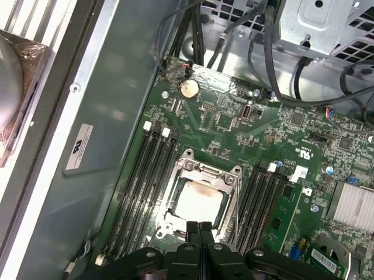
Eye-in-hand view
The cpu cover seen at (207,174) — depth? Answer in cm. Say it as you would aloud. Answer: twenty-five centimetres
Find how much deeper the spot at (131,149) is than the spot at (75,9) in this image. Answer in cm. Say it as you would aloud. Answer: fifteen centimetres
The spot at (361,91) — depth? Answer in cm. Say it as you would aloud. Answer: twenty-three centimetres
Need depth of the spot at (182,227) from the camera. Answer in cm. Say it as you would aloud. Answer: twenty-four centimetres
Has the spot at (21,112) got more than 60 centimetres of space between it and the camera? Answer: no
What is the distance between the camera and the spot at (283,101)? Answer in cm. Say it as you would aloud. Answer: twenty-four centimetres
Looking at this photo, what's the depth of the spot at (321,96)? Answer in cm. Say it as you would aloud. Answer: twenty-seven centimetres
